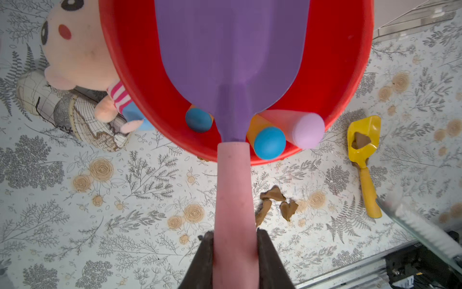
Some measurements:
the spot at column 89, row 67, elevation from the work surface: 9.1 cm
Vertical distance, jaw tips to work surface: 22.4 cm
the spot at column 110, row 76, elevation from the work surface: 7.9 cm
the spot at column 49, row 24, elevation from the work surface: 9.5 cm
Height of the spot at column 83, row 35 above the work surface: 9.8 cm
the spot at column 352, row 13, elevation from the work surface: 16.7 cm
